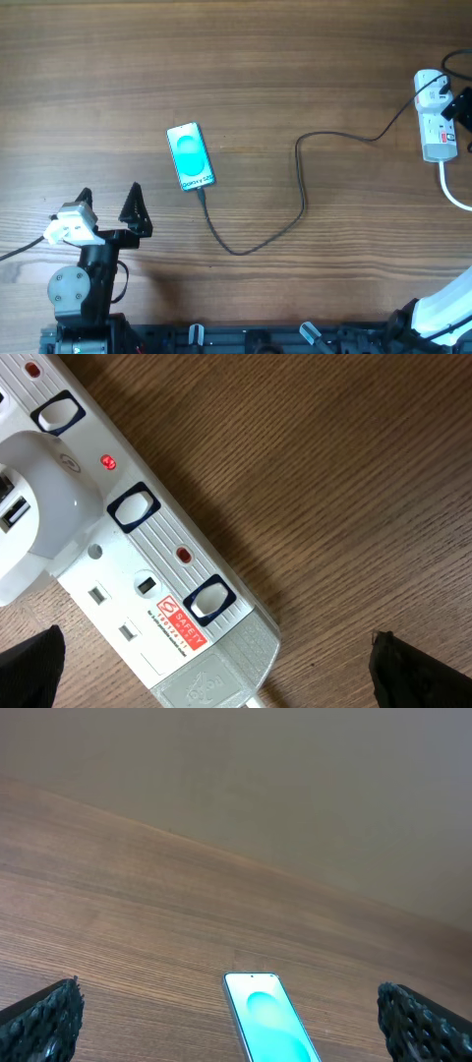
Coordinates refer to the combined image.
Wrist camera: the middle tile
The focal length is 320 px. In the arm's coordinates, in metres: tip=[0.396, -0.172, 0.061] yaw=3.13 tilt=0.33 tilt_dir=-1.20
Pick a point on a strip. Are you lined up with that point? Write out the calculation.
Strip: pixel (202, 659)
Spot straight below the gripper: (232, 593)
Offset right in the picture ≈ -0.013 m
Offset up in the picture ≈ -0.030 m
Picture right, in the arm's axes = (cos(yaw), sin(yaw)) = (cos(3.13), sin(3.13)) = (-1.000, 0.012)
Picture up, in the arm's axes = (-sin(yaw), cos(yaw)) = (-0.012, -1.000)
Move = offset right * picture right + offset up * picture up = -0.013 * (-1.000, 0.012) + (-0.030) * (-0.012, -1.000) = (0.013, 0.030) m
Goal = tip + move = (0.396, -0.172) + (0.013, 0.030) = (0.409, -0.142) m
Length of the move = sqrt(0.013^2 + 0.030^2) = 0.033 m
Lined up (within 0.02 m)? 0.033 >= 0.02, so no
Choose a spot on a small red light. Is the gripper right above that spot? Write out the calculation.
Small red light: pixel (107, 461)
Spot straight below the gripper: (232, 593)
Offset right in the picture ≈ -0.057 m
Offset up in the picture ≈ 0.059 m
Picture right, in the arm's axes = (cos(yaw), sin(yaw)) = (cos(3.13), sin(3.13)) = (-1.000, 0.012)
Picture up, in the arm's axes = (-sin(yaw), cos(yaw)) = (-0.012, -1.000)
Move = offset right * picture right + offset up * picture up = -0.057 * (-1.000, 0.012) + 0.059 * (-0.012, -1.000) = (0.056, -0.060) m
Goal = tip + move = (0.396, -0.172) + (0.056, -0.060) = (0.452, -0.232) m
Length of the move = sqrt(0.056^2 + (-0.060)^2) = 0.082 m
Lined up (within 0.02 m)? 0.082 >= 0.02, so no
